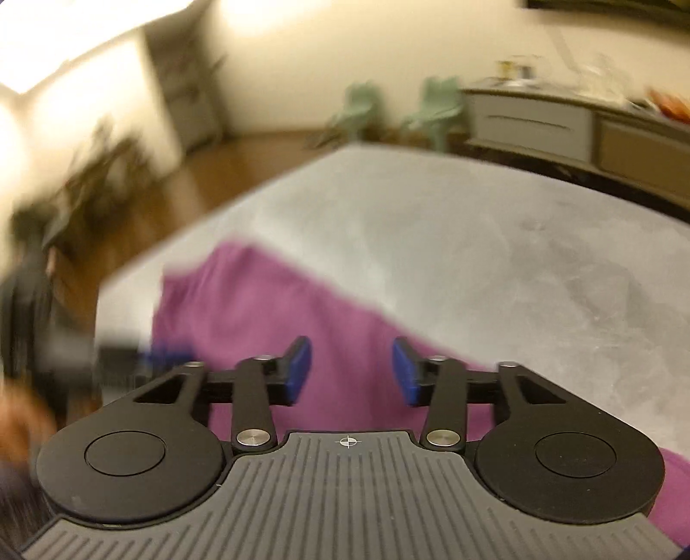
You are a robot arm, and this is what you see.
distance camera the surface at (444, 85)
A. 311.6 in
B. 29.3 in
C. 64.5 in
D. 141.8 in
C.
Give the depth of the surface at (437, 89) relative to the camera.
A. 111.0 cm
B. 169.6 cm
B.
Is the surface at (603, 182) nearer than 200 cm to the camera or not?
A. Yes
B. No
A.
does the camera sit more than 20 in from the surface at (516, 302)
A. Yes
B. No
B.
